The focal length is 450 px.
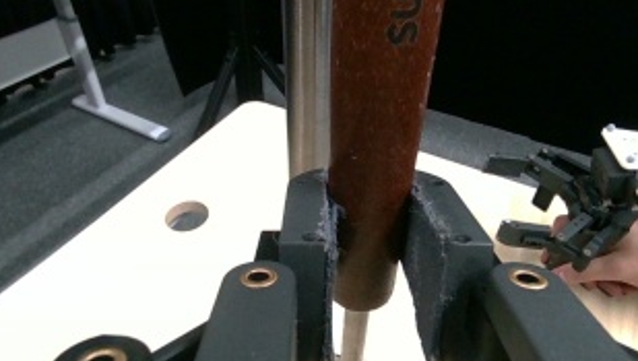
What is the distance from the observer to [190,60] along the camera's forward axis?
5.457ft

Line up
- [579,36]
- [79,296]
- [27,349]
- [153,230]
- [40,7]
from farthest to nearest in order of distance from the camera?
[40,7]
[579,36]
[153,230]
[79,296]
[27,349]

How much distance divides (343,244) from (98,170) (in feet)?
5.687

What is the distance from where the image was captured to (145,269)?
18.37 inches

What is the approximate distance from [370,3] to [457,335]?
5.9 cm

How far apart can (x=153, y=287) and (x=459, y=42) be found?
41.87 inches

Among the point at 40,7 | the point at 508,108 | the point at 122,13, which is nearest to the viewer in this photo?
the point at 508,108

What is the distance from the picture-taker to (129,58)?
2260 mm

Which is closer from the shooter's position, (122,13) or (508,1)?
(508,1)

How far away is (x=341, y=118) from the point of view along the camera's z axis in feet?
0.277

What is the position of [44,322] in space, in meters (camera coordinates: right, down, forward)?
(-0.256, 0.133, 0.420)

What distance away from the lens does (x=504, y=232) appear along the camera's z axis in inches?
14.73

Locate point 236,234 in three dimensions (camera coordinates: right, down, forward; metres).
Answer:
(-0.092, 0.060, 0.506)

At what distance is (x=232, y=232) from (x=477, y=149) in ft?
4.109

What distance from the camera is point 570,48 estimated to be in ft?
3.547

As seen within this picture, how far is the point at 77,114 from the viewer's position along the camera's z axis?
6.201 feet

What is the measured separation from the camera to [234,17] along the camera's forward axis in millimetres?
1486

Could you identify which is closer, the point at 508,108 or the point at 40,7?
the point at 508,108

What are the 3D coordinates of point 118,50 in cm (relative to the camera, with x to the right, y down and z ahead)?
(-103.3, -67.2, 232.1)

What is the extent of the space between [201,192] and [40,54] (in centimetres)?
149.3

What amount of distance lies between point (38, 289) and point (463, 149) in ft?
4.537

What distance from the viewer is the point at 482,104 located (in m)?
1.283

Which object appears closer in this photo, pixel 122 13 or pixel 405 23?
pixel 405 23
